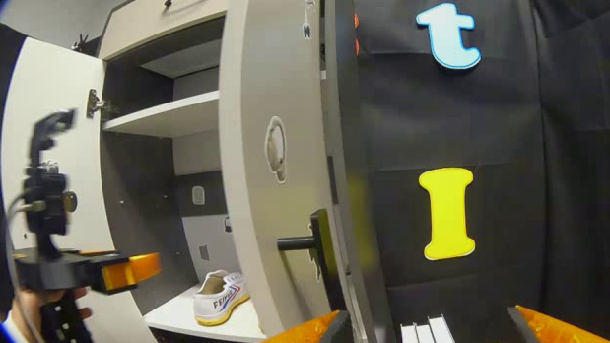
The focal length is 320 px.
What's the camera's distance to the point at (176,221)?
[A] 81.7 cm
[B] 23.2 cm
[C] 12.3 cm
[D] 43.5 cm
[A] 81.7 cm

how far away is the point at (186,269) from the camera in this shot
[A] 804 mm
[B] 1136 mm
[A] 804 mm

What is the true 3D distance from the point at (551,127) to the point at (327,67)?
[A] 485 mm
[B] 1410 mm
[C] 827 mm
[C] 827 mm

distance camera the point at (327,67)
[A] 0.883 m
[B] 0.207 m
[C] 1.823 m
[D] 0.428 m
[D] 0.428 m

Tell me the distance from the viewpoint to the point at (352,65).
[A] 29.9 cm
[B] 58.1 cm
[B] 58.1 cm

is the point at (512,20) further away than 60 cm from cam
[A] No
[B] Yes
[B] Yes

